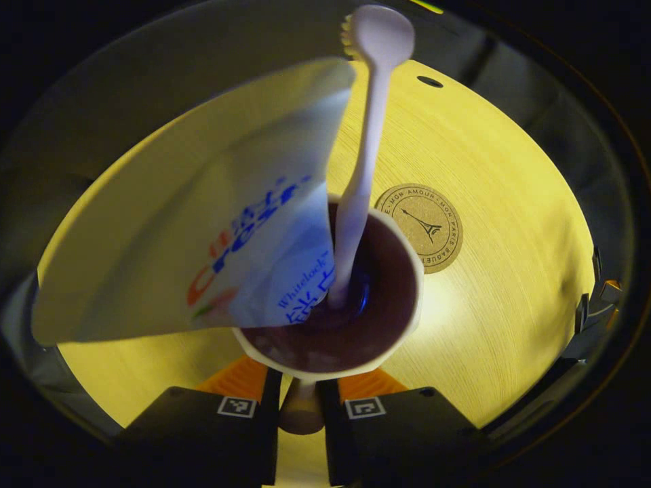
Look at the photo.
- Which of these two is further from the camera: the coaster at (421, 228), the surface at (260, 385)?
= coaster at (421, 228)
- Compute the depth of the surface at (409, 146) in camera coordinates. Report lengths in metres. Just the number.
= 0.214
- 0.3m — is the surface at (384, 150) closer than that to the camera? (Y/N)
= Y
